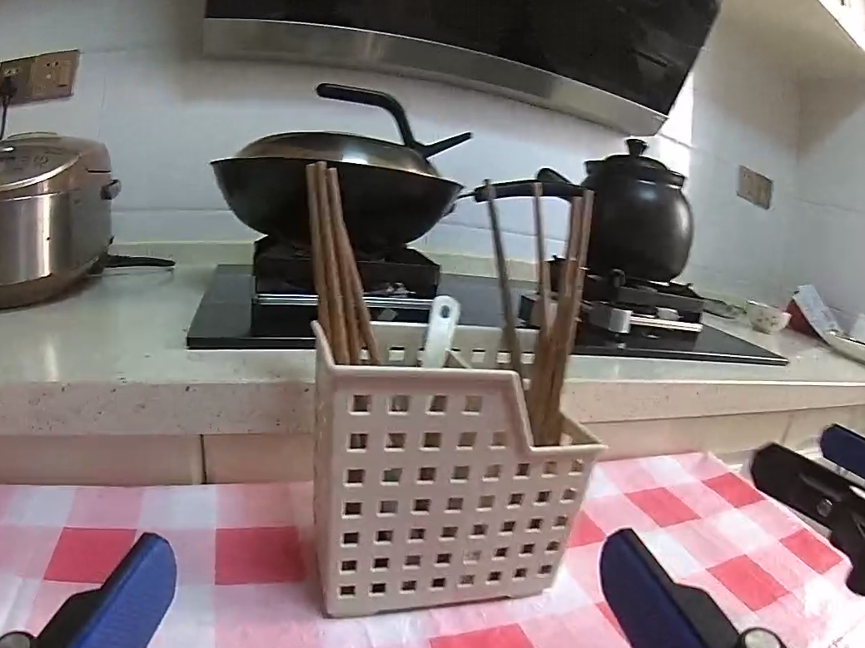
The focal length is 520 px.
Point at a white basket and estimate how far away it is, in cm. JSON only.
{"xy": [439, 501], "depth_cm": 24.7}
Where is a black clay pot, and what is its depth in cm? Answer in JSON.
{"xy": [642, 230], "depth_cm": 66.3}
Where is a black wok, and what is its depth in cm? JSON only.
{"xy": [392, 193], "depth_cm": 49.6}
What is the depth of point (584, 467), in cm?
26.1
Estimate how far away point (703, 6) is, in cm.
63.7
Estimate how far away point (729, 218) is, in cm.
112.3
